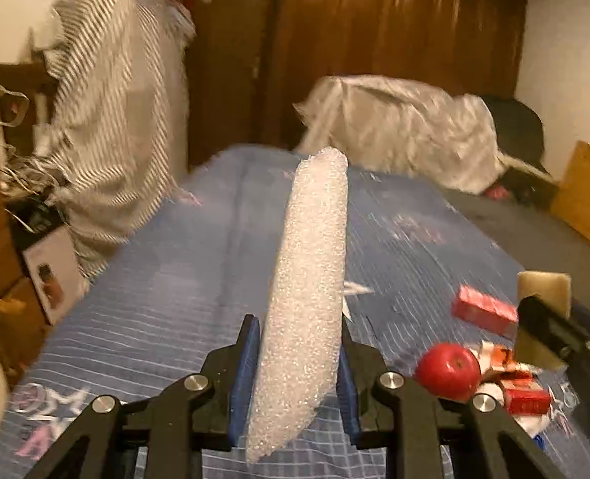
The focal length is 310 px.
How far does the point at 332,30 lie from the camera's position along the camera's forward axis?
169.7 cm

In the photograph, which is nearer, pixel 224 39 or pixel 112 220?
pixel 112 220

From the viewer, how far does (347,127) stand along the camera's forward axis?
1.48m

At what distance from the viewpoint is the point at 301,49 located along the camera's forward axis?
175.2 cm

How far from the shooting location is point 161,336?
0.31 metres

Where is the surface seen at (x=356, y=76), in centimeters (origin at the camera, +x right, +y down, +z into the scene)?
(40.0, -106.9, 179.4)

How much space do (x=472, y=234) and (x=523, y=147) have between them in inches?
49.39

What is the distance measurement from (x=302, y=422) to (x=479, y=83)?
254.7cm

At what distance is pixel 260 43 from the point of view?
2.13m

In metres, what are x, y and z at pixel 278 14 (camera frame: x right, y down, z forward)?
(-0.106, -1.497, 1.649)

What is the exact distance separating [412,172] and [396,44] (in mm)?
992

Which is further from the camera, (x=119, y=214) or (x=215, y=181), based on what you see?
(x=119, y=214)

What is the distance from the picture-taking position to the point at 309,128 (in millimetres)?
1488

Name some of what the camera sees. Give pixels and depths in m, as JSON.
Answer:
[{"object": "foam strip", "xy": [307, 300], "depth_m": 0.113}]

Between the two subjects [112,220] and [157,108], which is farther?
[157,108]

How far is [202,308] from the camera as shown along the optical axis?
370 millimetres

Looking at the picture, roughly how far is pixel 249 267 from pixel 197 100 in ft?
7.55

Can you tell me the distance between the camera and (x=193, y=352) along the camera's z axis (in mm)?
302
